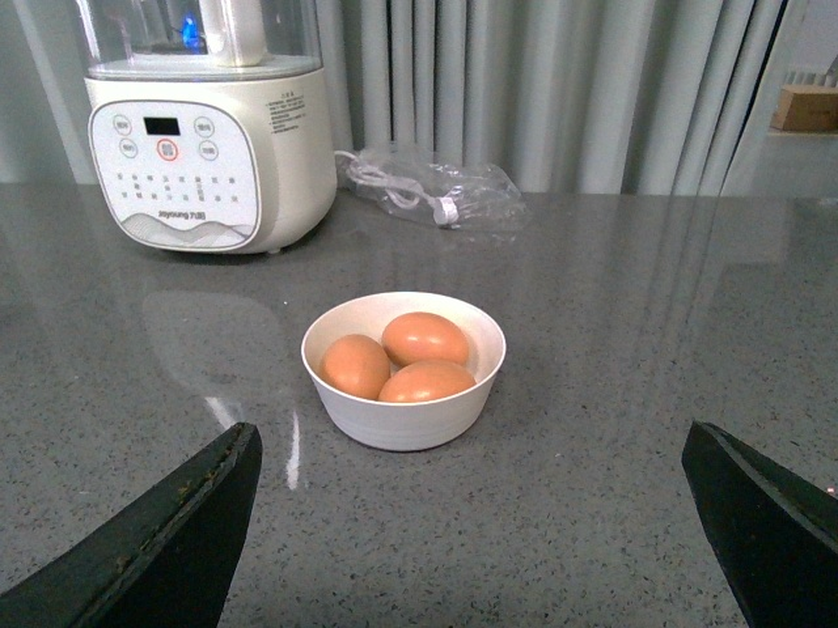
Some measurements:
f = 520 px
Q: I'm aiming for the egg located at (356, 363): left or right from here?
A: left
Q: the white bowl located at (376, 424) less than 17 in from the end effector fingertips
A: yes
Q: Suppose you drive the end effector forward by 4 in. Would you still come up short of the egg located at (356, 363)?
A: yes
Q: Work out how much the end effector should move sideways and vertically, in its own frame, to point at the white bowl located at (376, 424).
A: left 1.2 in, then down 4.4 in
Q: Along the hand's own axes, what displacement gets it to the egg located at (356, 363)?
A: left 1.7 in, then down 3.8 in, then forward 6.5 in
